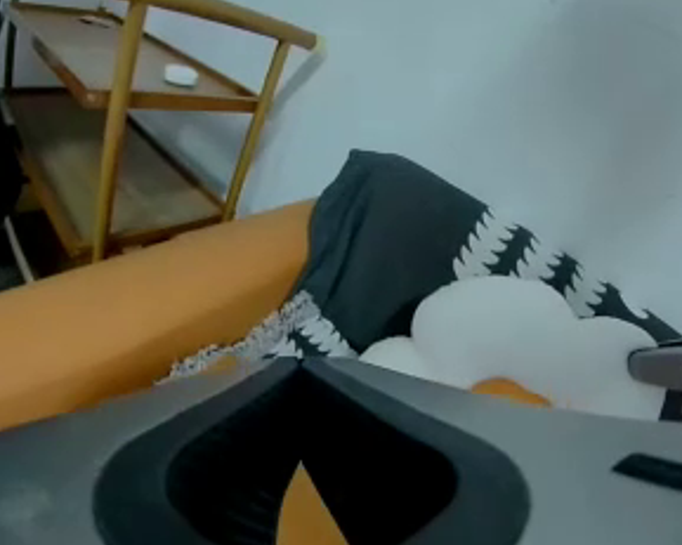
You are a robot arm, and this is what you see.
(1) Can you tell how far the surface at (164, 90) is from the camera? Answer in mm.
Solution: 348mm.
(2) The surface at (562, 314) is it farther from camera than the surface at (418, 204)?
Solution: No.
(3) How far does the surface at (581, 31) lie from the point of view of this shot? Answer in mm.
Solution: 325mm.
(4) How far is the surface at (579, 140) from where the picture was taken? Answer in mm.
Solution: 381mm.
